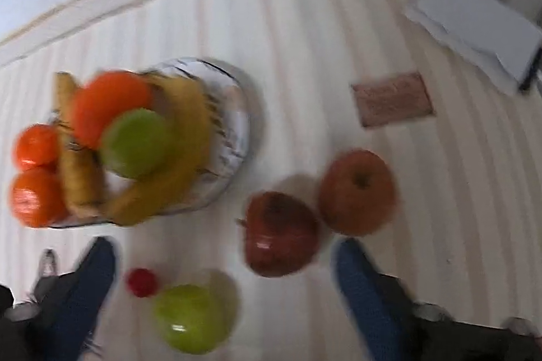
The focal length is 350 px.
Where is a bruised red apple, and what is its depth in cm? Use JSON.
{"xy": [281, 226], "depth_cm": 22.8}
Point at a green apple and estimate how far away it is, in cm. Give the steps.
Location: (135, 147)
Opposite edges: (109, 170), (163, 116)
Size in the image = √((163 - 109)² + (170 - 116)²) = 76 px
Physical size ≈ 6.0 cm
Depth = focal length · physical size / size in the image = 350 · 6.0 / 76 = 27.6 cm
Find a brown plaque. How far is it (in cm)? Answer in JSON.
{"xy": [393, 100], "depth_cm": 28.9}
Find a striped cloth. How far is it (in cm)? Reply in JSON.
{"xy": [483, 239], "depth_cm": 22.4}
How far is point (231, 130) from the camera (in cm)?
31.1
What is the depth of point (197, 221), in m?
0.31
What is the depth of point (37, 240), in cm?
36.2
